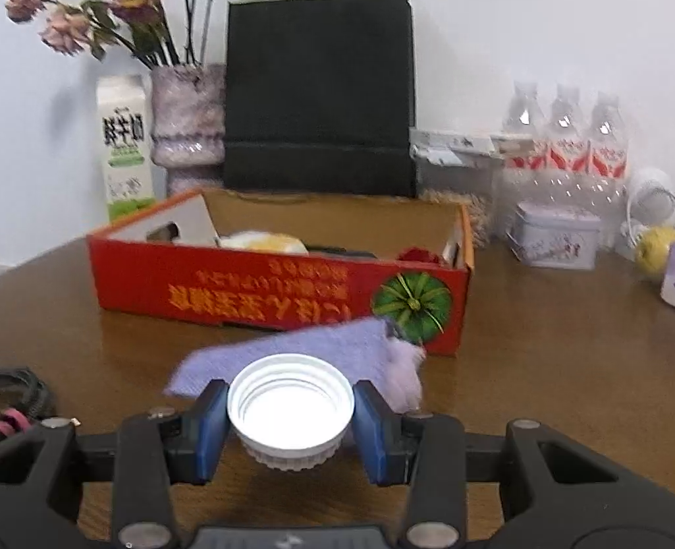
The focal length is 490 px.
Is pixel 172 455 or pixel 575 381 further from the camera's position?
pixel 575 381

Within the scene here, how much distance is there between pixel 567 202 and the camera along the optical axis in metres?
0.629

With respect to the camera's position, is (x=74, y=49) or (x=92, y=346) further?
(x=74, y=49)

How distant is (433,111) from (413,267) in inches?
16.59

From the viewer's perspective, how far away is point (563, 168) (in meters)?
0.613

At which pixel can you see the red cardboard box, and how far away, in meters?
[282,292], 0.376 meters

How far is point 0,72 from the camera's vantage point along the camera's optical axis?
0.831m

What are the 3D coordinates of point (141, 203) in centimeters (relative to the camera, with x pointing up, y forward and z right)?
(10.6, 68.1, -28.9)

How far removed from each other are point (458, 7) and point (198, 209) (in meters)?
0.469

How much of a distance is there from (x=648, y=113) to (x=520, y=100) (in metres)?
0.212

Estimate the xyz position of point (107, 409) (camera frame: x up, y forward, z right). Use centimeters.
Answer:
(-8.9, 28.7, -14.9)

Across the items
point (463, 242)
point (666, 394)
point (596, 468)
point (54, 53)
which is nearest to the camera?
point (596, 468)

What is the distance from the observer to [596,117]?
0.609 metres

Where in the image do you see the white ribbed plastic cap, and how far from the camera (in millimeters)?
[290, 404], 139 millimeters

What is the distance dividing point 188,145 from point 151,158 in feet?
0.230

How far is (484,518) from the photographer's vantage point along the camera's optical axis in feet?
0.688

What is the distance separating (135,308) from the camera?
1.376 ft

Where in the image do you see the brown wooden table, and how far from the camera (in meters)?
(585, 394), 0.313 meters

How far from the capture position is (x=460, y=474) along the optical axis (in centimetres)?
7.4

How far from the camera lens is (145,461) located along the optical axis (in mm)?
74
